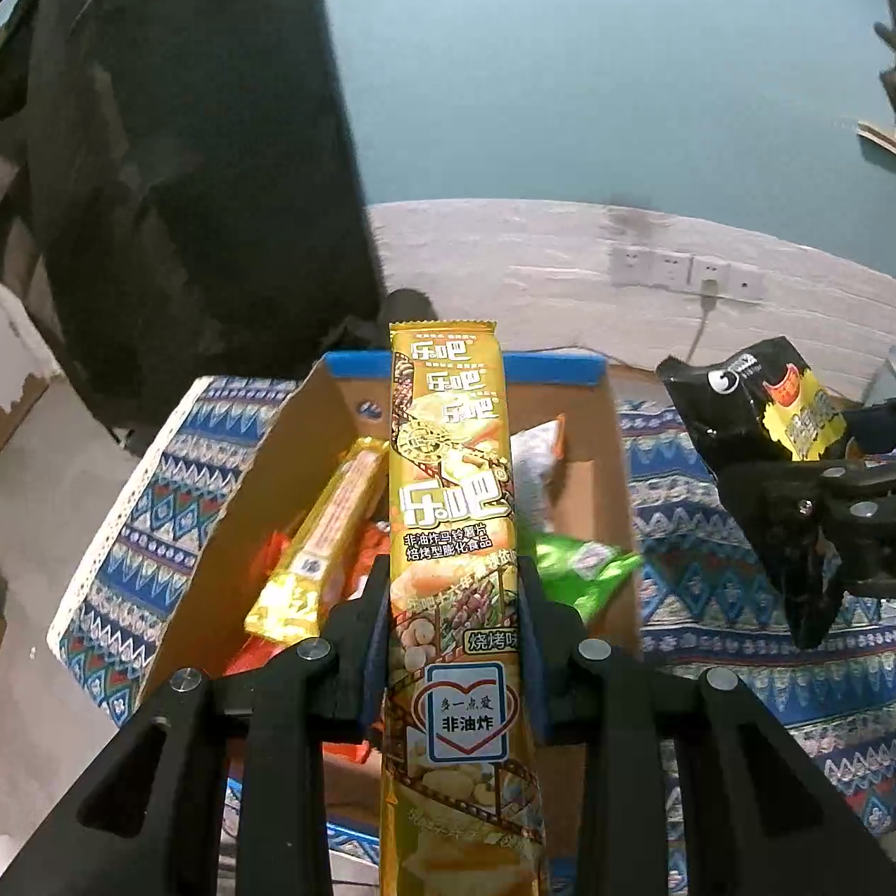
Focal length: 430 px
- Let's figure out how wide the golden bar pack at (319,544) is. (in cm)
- 4 centimetres
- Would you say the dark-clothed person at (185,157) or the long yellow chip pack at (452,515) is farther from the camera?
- The dark-clothed person
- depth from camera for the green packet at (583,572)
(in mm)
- 184 millimetres
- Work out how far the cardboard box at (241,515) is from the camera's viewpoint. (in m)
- 0.24 metres
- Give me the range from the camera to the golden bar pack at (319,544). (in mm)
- 246 millimetres
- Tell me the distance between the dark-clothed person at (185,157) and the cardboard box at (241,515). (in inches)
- 18 inches
